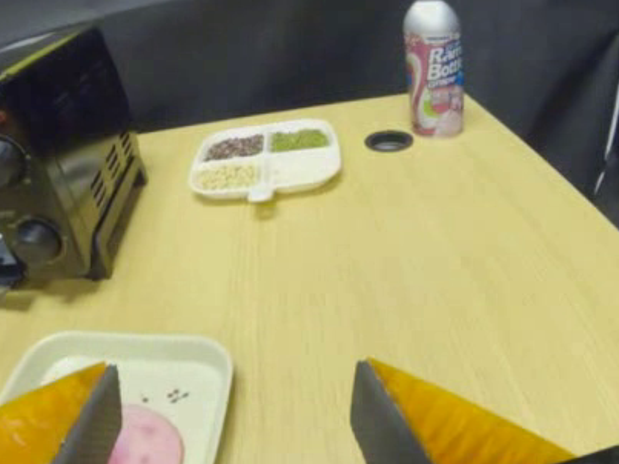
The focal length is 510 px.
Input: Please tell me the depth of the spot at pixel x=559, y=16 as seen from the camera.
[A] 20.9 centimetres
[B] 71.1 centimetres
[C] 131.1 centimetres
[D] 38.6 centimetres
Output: [B]
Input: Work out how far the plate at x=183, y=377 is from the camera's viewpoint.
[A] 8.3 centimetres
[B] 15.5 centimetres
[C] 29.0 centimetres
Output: [C]
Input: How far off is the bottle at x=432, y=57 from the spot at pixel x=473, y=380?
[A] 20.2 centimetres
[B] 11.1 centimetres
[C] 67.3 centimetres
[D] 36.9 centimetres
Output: [D]
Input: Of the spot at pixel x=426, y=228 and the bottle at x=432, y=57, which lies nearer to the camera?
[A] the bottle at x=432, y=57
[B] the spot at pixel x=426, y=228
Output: [B]
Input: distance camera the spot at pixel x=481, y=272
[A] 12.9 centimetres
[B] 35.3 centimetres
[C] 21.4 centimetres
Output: [B]
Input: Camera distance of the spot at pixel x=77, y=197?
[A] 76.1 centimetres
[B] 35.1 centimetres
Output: [B]
